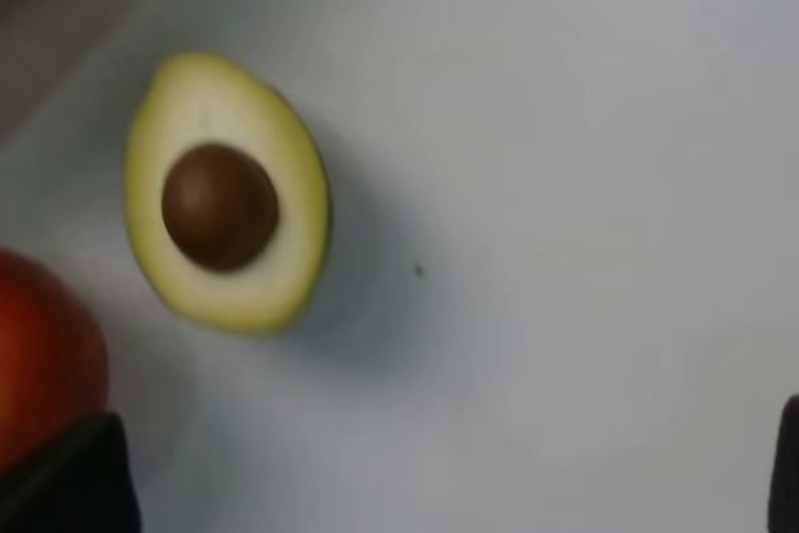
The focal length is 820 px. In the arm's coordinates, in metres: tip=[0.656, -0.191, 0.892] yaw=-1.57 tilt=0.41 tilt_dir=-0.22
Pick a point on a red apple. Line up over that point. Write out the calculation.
Red apple: at (52, 347)
Spot straight below the gripper: (404, 304)
Offset right in the picture ~ -0.095 m
Offset up in the picture ~ -0.003 m
Picture right, in the arm's axes = (cos(yaw), sin(yaw)) = (cos(-1.57), sin(-1.57)) = (0.001, -1.000)
Picture up, in the arm's axes = (-sin(yaw), cos(yaw)) = (1.000, 0.001)
Move = offset right * picture right + offset up * picture up = -0.095 * (0.001, -1.000) + (-0.003) * (1.000, 0.001) = (-0.003, 0.095) m
New position = tip + move = (0.656, -0.191) + (-0.003, 0.095) = (0.653, -0.096) m
Distance to move = sqrt((-0.003)**2 + 0.095**2) = 0.095 m
Lined up to begin with (within 0.02 m)? 0.095 >= 0.02, so no
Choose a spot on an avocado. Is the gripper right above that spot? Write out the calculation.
Avocado: at (226, 181)
Spot straight below the gripper: (404, 304)
Offset right in the picture ~ -0.053 m
Offset up in the picture ~ 0.041 m
Picture right, in the arm's axes = (cos(yaw), sin(yaw)) = (cos(-1.57), sin(-1.57)) = (0.001, -1.000)
Picture up, in the arm's axes = (-sin(yaw), cos(yaw)) = (1.000, 0.001)
Move = offset right * picture right + offset up * picture up = -0.053 * (0.001, -1.000) + 0.041 * (1.000, 0.001) = (0.041, 0.053) m
New position = tip + move = (0.656, -0.191) + (0.041, 0.053) = (0.697, -0.138) m
Distance to move = sqrt(0.041**2 + 0.053**2) = 0.067 m
Lined up (within 0.02 m)? 0.067 >= 0.02, so no
